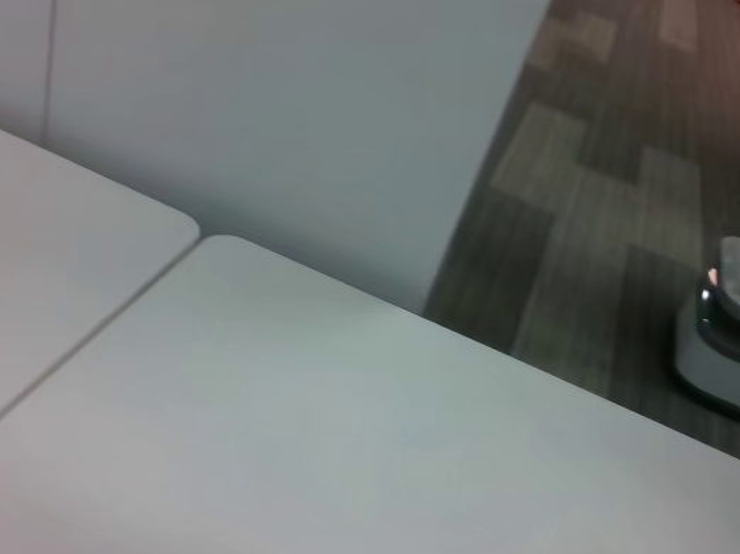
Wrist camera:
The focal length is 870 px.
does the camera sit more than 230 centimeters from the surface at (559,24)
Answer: yes
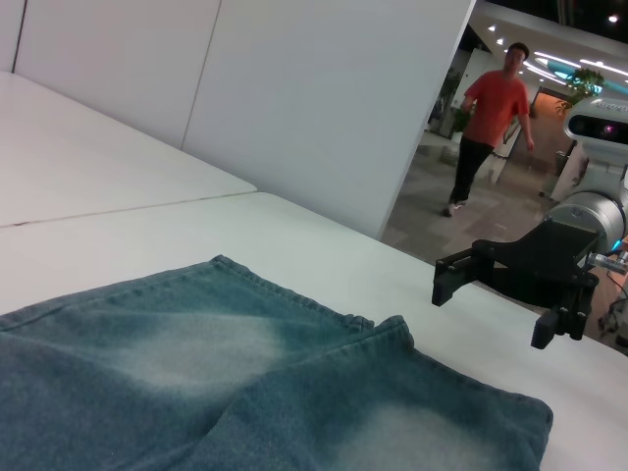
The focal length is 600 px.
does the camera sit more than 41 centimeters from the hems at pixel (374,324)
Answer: yes
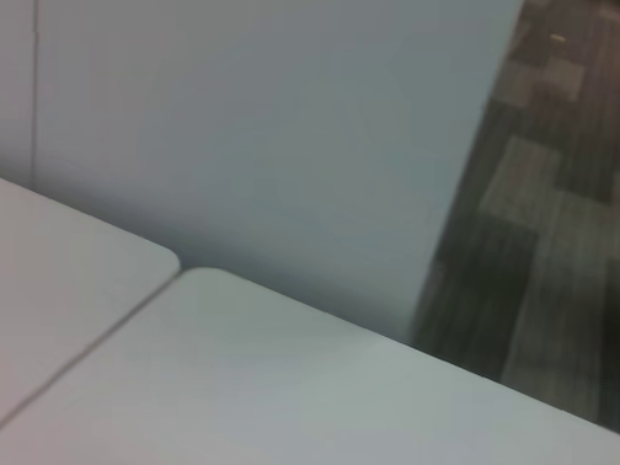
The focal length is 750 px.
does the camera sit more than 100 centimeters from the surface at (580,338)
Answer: yes
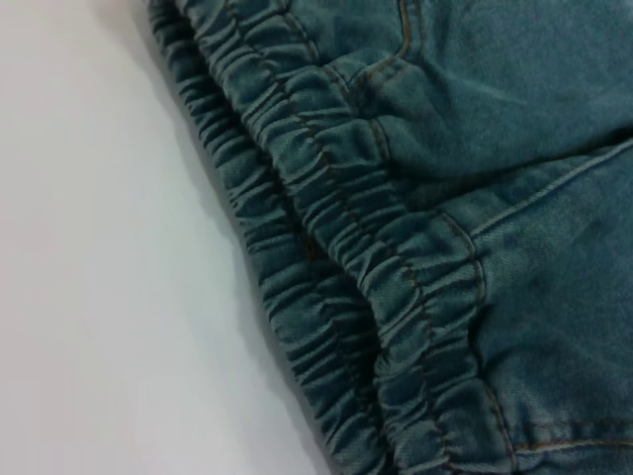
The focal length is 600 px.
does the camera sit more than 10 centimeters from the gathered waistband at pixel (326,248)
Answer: yes
